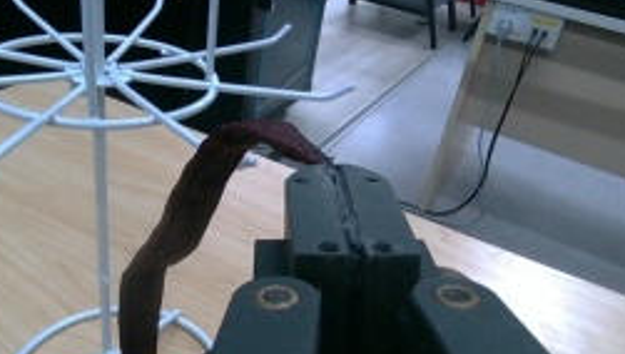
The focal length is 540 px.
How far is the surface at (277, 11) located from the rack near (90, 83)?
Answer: Approximately 166 centimetres.
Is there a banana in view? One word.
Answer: No
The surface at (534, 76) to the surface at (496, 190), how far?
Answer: Approximately 64 centimetres.
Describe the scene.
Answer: A dark gripper holds one end of a dark brown strip of fabric-like material above a light wooden surface. A white wire stand with curved hooks is on the left. In the background there is a grey floor, a wooden panel with plugged-in cables, and some furniture.
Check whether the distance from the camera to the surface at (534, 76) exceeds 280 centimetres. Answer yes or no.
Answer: No.
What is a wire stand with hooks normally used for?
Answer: It is normally used for hanging items for storage or display.
